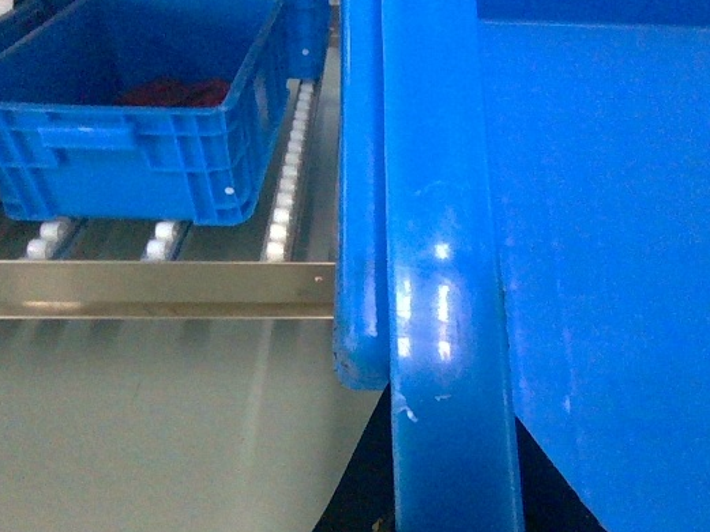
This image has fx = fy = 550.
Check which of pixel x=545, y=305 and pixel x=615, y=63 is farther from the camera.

Pixel x=615, y=63.

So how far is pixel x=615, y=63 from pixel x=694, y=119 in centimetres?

4.9 cm.

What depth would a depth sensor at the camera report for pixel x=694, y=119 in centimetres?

26.4 cm.

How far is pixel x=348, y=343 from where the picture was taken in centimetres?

7.8 cm.

